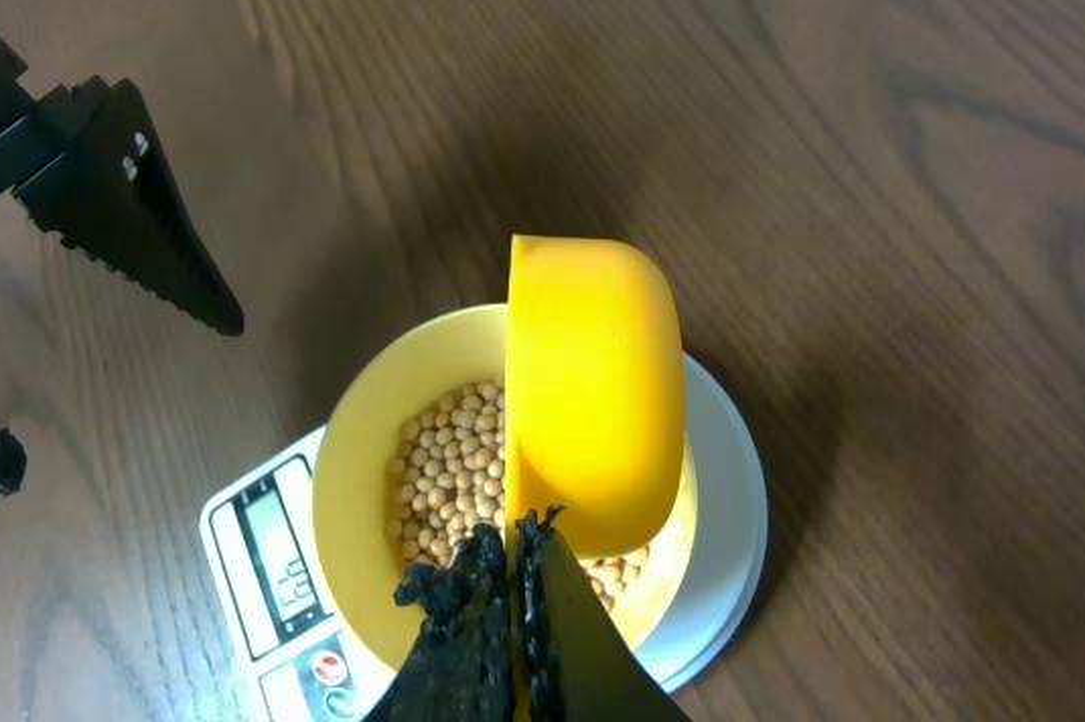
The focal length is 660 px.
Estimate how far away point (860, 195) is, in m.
0.29
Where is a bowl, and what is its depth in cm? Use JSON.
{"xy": [447, 355], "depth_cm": 22.8}
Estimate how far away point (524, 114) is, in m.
0.34
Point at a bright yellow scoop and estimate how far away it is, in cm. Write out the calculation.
Pixel: (595, 353)
Edges: (594, 240), (594, 556)
Size in the image = 556 - 240 = 316 px
Real size ~ 6.0 cm
Depth = focal length * real size / size in the image = 660 * 6.0 / 316 = 12.5 cm
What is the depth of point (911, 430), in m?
0.25
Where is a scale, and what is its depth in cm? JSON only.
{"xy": [317, 678], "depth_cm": 25.3}
